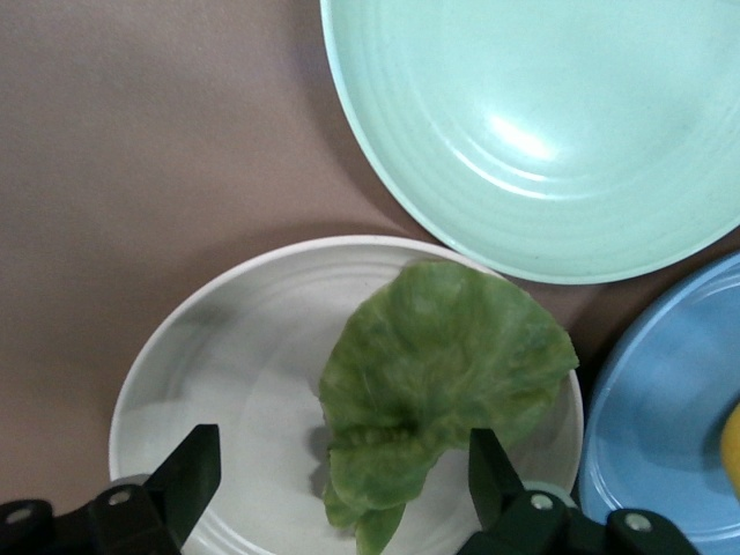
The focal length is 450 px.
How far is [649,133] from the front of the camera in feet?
0.596

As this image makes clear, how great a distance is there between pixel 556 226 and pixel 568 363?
0.056 meters

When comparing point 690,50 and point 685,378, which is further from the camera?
point 685,378

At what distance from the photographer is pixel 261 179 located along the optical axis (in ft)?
0.582

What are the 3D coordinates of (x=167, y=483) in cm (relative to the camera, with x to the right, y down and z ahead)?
(-5.4, 5.2, 11.5)

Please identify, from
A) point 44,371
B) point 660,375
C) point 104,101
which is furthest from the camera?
point 660,375

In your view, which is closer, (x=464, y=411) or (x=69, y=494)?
(x=464, y=411)

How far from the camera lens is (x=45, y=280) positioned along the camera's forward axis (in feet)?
0.583

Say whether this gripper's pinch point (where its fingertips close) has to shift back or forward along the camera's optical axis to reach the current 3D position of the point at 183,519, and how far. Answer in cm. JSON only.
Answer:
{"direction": "back", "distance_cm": 4.1}

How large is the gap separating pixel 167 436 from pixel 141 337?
43mm

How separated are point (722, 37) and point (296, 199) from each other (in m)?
0.178

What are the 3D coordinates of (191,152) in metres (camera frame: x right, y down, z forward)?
(-0.070, -0.050, 0.172)

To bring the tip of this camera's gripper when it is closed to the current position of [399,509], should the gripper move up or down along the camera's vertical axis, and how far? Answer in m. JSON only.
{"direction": "down", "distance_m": 0.037}

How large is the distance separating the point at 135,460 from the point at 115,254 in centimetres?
8.2

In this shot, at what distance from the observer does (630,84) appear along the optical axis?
0.577ft

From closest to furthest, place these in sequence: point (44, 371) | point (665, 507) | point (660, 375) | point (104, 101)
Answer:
point (104, 101) → point (44, 371) → point (660, 375) → point (665, 507)

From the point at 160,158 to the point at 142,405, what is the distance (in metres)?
0.095

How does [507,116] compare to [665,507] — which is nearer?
[507,116]

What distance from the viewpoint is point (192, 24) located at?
0.160m

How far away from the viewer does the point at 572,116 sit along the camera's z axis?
177mm

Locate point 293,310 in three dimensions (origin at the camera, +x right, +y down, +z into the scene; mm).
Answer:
(-32, 11, 181)

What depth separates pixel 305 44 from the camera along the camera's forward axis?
16.6 cm

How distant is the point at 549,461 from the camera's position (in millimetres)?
200

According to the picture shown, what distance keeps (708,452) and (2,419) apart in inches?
13.38

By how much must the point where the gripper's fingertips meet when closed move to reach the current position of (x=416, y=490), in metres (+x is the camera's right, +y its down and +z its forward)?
(0.028, 0.024, 0.020)

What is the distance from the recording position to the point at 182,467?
123 millimetres

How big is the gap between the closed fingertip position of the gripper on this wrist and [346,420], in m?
0.022
